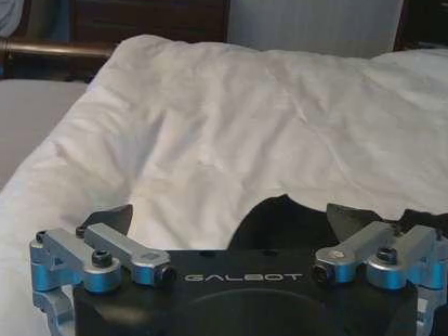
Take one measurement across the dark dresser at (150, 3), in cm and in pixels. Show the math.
Real span ≈ 114.0 cm
Opposite edges: (69, 3), (228, 3)
Span in pixels = 228 - 69 = 159 px
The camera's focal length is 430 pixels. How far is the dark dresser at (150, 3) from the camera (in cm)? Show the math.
Distance = focal length × real span / span in pixels = 430 × 114.0 / 159 = 308.3 cm
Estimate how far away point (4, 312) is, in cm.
30.9
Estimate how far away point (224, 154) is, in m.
0.709
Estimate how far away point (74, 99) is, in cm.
146.2
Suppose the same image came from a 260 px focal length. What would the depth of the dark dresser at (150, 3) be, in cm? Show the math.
Distance = focal length × real span / span in pixels = 260 × 114.0 / 159 = 186.4 cm
